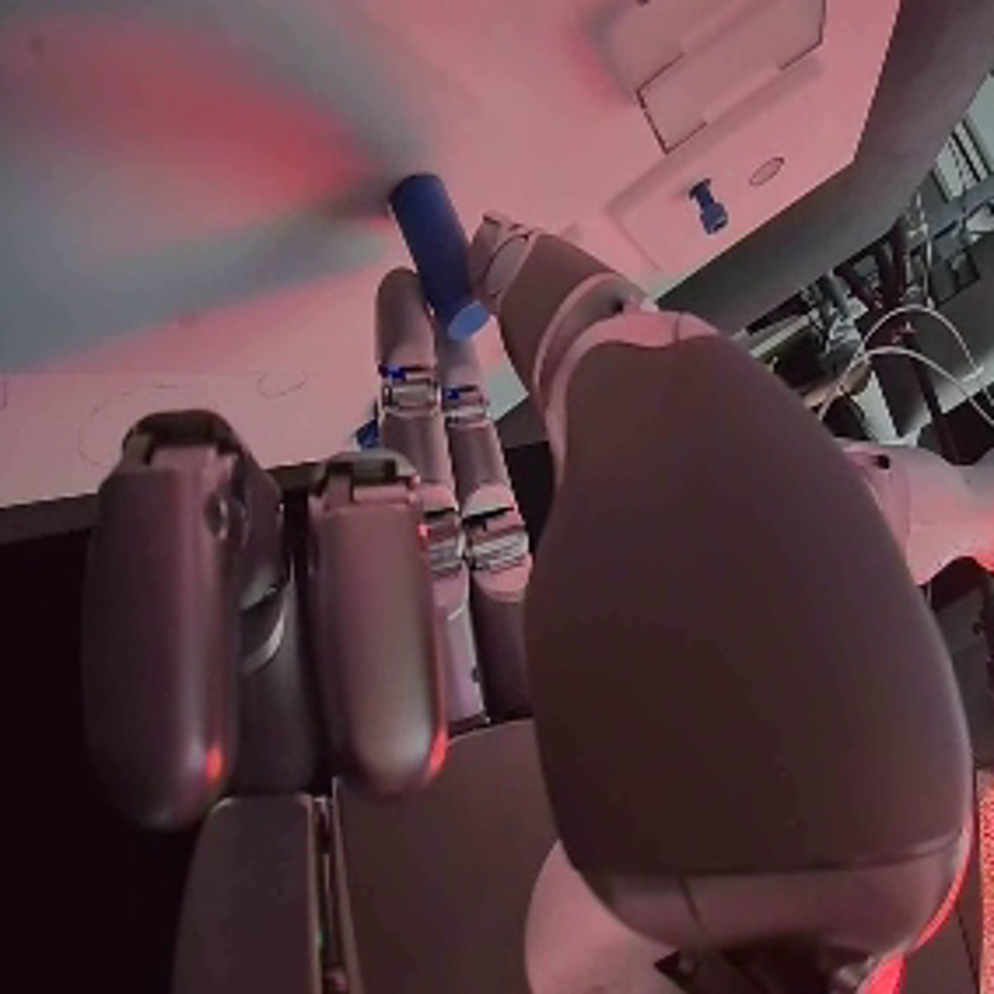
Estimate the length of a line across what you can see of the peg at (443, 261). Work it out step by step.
Actual size ≈ 4.7 cm
Edge pixels: (410, 175), (471, 335)
Apparent size = √((471 - 410)² + (335 - 175)²) = 171 px
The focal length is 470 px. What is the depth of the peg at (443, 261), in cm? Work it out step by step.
Depth = focal length · actual size / apparent size = 470 · 4.7 / 171 = 12.9 cm
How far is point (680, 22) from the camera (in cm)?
10.8
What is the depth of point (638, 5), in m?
0.113
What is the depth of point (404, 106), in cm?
11.1
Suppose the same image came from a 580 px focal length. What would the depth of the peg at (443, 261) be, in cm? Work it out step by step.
Depth = focal length · actual size / apparent size = 580 · 4.7 / 171 = 15.9 cm
